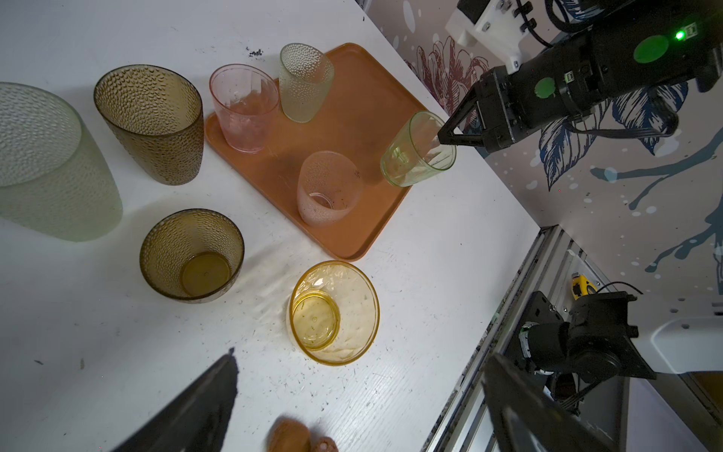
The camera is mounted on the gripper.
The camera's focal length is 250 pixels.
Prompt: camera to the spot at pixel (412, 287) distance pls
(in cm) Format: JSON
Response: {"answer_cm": 37.1}

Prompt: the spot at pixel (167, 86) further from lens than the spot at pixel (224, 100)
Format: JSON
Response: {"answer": false}

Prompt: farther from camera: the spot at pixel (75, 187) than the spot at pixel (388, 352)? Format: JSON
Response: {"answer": false}

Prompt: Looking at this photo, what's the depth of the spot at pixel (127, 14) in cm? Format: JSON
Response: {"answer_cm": 35.8}

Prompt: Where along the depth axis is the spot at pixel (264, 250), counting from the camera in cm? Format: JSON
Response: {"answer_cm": 30.9}

